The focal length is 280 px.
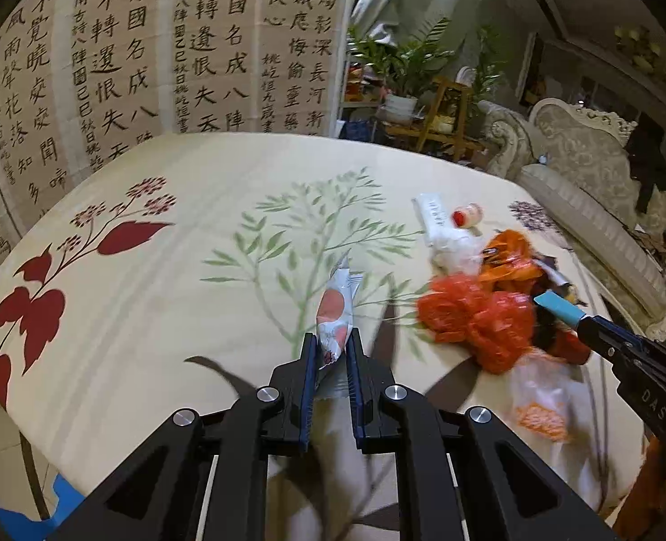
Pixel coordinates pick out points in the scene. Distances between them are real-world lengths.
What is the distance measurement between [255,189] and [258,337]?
0.19m

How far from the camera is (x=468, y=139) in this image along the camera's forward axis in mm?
1156

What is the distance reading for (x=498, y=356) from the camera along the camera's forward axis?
144 mm

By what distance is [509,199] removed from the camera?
37.6cm

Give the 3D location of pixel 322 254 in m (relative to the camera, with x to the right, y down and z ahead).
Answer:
(-0.009, -0.013, 0.226)

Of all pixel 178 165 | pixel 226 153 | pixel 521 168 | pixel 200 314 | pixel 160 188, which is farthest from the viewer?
pixel 521 168

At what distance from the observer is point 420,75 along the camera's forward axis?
1.02 metres

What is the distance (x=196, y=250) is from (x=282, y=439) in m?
0.19

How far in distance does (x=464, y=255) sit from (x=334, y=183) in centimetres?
18.3

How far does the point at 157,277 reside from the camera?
0.606ft

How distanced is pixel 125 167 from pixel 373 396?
48.1 cm

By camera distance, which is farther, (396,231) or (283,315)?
(396,231)

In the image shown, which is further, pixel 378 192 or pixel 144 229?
pixel 378 192

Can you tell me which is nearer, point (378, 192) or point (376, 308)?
point (376, 308)

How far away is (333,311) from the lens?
4.74 inches

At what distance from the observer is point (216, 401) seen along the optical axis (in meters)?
0.13

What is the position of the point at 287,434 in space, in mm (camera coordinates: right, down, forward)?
(-12, 45, 64)

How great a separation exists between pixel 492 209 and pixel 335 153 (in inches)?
9.73

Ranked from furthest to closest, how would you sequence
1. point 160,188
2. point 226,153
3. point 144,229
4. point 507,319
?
1. point 226,153
2. point 160,188
3. point 144,229
4. point 507,319

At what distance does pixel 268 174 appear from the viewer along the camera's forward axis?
12.61 inches

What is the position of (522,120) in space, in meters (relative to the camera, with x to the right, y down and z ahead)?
(1.147, -0.909, 1.182)

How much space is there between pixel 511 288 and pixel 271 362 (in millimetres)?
175

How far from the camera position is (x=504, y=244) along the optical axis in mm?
204
